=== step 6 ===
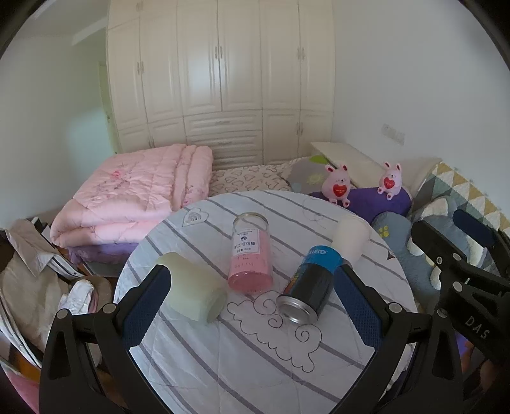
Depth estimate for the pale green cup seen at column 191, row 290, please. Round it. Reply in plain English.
The pale green cup seen at column 191, row 290 sits about 0.23 m away.
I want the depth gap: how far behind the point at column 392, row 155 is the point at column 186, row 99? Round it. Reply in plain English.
My estimate is 0.55 m.
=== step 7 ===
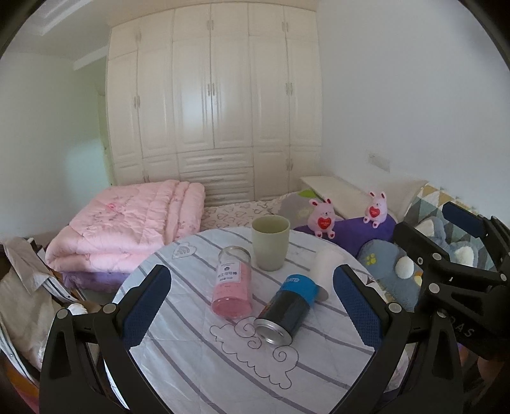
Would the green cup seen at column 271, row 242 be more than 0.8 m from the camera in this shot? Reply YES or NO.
NO
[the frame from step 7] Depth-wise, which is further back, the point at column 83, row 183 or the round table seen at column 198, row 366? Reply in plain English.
The point at column 83, row 183 lies farther out.
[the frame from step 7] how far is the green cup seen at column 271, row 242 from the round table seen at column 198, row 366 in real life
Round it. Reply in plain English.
Just about 0.26 m.
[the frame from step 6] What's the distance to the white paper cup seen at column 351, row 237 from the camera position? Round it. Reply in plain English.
The white paper cup seen at column 351, row 237 sits about 0.30 m away.
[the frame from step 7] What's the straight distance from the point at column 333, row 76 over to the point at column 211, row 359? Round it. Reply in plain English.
About 2.18 m, straight-line.
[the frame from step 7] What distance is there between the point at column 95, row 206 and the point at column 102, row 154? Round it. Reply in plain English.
roughly 2.24 m
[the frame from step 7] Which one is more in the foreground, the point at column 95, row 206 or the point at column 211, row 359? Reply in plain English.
The point at column 211, row 359 is the nearer one.
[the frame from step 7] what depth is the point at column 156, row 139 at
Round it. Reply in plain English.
Its depth is about 1.79 m.
